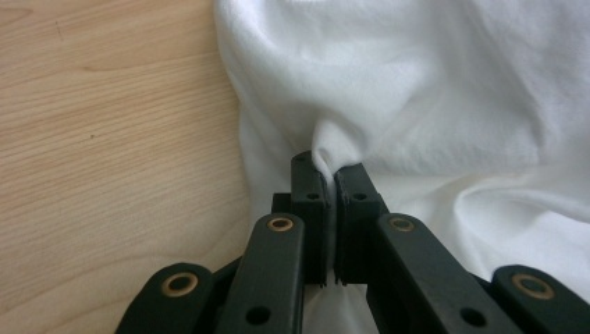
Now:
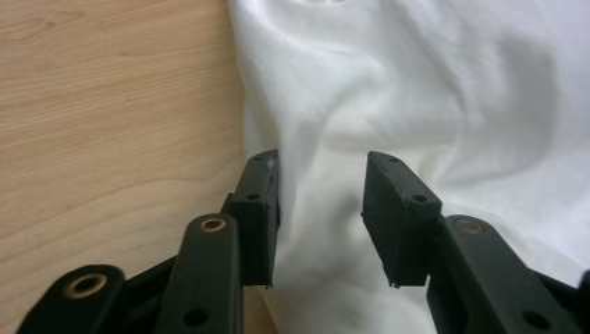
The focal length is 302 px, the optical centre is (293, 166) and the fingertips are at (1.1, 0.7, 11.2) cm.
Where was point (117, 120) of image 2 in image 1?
[77, 167]
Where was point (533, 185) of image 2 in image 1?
out of view
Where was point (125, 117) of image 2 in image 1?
[89, 163]
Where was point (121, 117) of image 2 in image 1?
[83, 163]
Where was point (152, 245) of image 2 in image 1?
out of view
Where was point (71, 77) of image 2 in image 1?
[14, 103]
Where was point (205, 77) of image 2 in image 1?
[195, 99]
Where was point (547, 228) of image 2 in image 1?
out of view
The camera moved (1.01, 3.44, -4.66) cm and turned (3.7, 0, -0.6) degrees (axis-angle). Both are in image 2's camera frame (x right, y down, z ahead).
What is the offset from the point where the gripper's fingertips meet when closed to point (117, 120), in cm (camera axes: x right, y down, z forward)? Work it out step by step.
In image 1: (77, 167)
Lens distortion: small
Corrected for the turn = (77, 167) rotated by (-3.7, 0, 0.6) degrees = (76, 184)
Disparity in y = 184 - 120 = 64 px
Pixels from centre = 184 - 166 = 18 px
Depth = (focal length * move down - pixels from centre * move ahead) / disparity = (302 * 3.44 - 18 * (-4.66)) / 64 = (1038.88 - (-83.88)) / 64 = 1122.76 / 64 = 17.5 cm
Right of the camera = (x - centre x) * depth / focal length = (117 - 293) * 17.5 / 302 = -10.2 cm
Down from the camera = (y - centre y) * depth / focal length = (120 - 166) * 17.5 / 302 = -2.7 cm
From the fingertips = (right, down, depth) - fingertips = (-10.2, -2.7, 17.5) - (1.1, 0.7, 11.2) = (-11.3, -3.4, 6.3) cm
Would closing now pinch that exact spot? no
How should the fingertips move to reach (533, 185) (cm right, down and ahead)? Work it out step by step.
In image 1: out of view, so can't triangulate
Depth by eye: about 16.1 cm
Right of the camera = (x - centre x) * depth / focal length = (533 - 293) * 16.1 / 302 = 12.8 cm
Down from the camera = (y - centre y) * depth / focal length = (185 - 166) * 16.1 / 302 = 1.0 cm
From the fingertips = (right, down, depth) - fingertips = (12.8, 1.0, 16.1) - (1.1, 0.7, 11.2) = (11.7, 0.3, 4.9) cm
Would closing now pinch that exact spot? no
